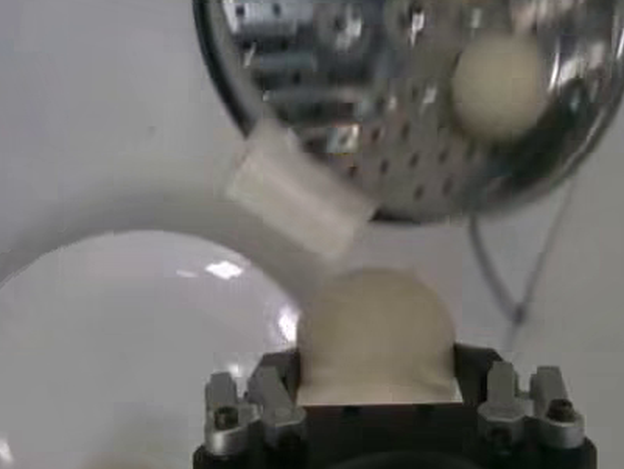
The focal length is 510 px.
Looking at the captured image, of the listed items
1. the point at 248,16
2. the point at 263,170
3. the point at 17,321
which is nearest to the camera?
the point at 263,170

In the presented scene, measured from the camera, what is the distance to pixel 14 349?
1.442 ft

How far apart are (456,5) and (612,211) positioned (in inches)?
14.36

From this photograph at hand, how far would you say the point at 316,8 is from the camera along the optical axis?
0.36 m

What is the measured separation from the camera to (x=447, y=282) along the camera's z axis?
1.810 ft

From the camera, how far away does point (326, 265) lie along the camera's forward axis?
0.52 metres

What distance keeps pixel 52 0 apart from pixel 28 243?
205 millimetres

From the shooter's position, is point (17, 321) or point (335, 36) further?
point (17, 321)

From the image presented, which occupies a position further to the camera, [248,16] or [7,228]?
[7,228]

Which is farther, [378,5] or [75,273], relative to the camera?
[75,273]

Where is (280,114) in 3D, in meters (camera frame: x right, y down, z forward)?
(-0.020, -0.081, 0.353)

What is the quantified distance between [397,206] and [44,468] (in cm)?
36.9

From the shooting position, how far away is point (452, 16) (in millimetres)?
381

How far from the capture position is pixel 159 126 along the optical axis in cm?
48.0

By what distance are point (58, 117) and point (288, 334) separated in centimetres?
27.3

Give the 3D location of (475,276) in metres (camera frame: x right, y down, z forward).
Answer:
(0.185, 0.047, 0.560)

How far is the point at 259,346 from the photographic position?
490mm

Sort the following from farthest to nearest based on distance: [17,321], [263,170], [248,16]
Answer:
[17,321]
[248,16]
[263,170]

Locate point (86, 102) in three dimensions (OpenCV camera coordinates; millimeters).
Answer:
(-192, -113, 465)

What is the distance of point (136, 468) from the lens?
1.534 ft

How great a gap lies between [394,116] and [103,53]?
26.8cm

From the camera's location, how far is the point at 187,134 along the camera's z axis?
486 mm

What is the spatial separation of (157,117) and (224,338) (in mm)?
209
